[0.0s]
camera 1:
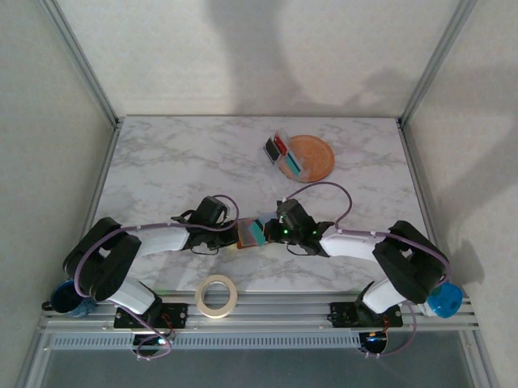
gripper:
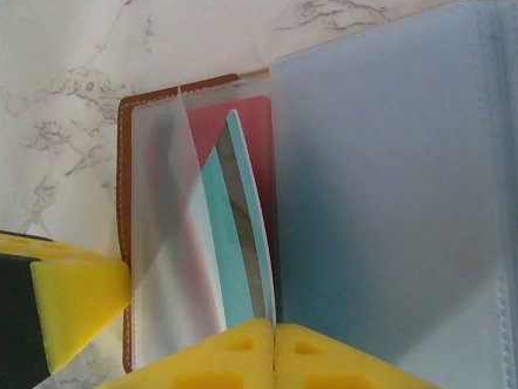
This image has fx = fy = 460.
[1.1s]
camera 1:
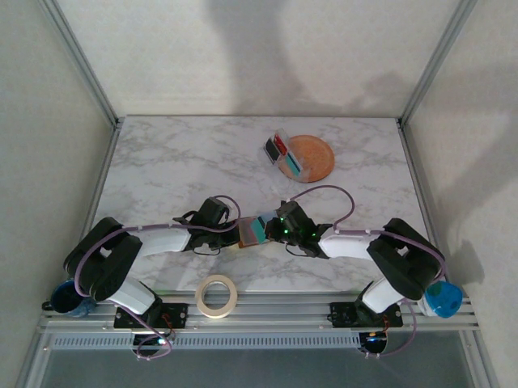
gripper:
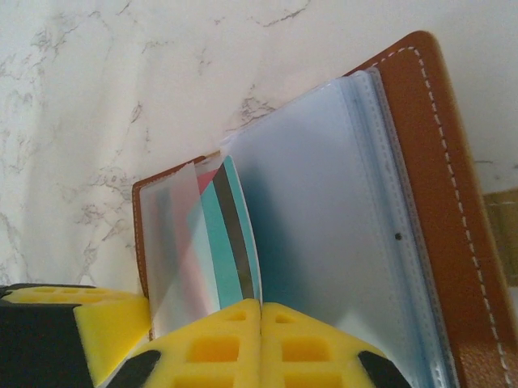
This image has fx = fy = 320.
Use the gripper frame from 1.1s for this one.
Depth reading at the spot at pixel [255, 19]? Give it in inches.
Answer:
5.3 inches
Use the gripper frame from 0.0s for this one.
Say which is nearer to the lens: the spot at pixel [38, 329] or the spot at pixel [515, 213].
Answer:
The spot at pixel [515, 213]
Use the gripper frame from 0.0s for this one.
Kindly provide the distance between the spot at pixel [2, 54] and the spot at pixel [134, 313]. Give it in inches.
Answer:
6.6 inches
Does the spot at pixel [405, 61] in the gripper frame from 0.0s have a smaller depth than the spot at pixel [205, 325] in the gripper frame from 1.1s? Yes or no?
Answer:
No
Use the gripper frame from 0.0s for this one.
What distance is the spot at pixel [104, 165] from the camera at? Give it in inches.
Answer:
7.5 inches
